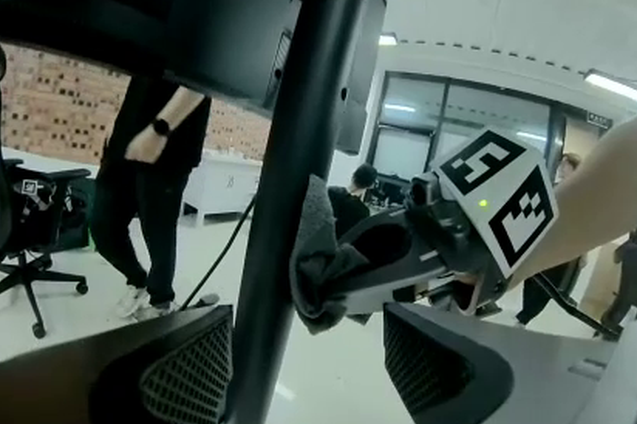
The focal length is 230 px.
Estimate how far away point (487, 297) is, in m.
0.131
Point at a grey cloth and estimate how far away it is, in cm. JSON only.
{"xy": [319, 262], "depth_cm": 15.4}
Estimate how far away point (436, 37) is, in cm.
258.4
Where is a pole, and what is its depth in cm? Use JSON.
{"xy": [313, 88], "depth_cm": 14.4}
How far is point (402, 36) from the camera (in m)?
2.832
